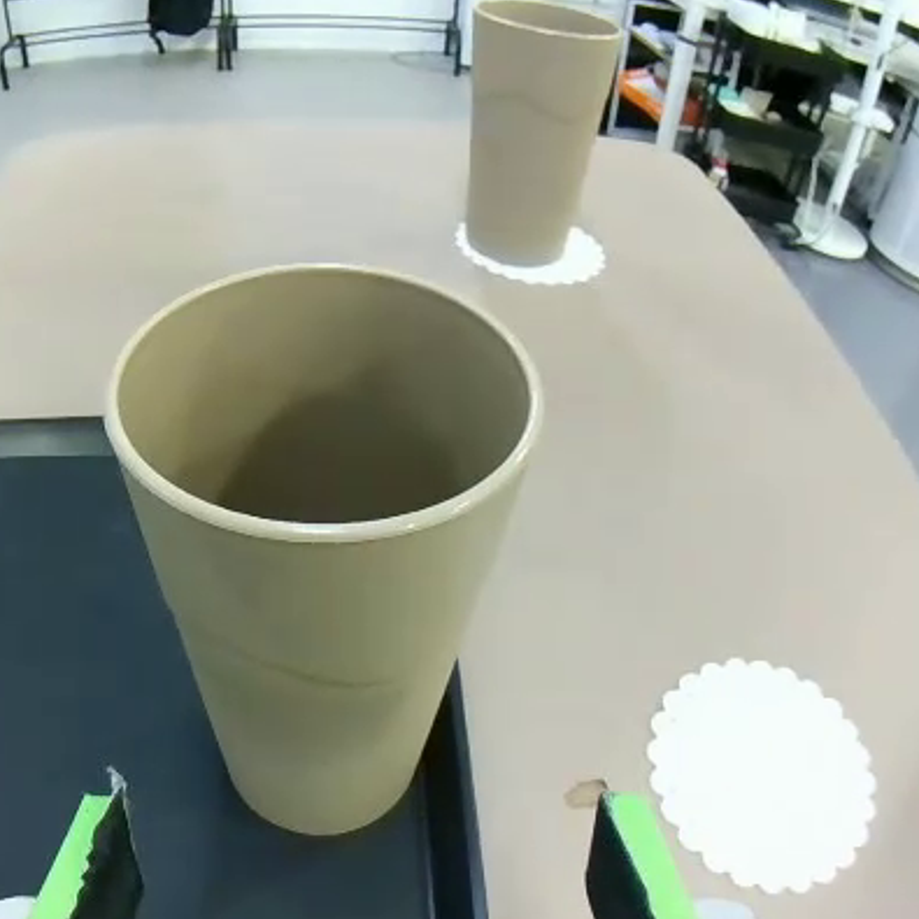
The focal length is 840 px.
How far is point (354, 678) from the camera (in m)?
0.176
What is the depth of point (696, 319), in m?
0.473
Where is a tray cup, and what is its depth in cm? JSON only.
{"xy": [322, 426], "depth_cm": 21.9}
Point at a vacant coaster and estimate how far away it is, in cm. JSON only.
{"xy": [766, 782], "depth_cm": 28.1}
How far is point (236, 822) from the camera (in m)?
0.266
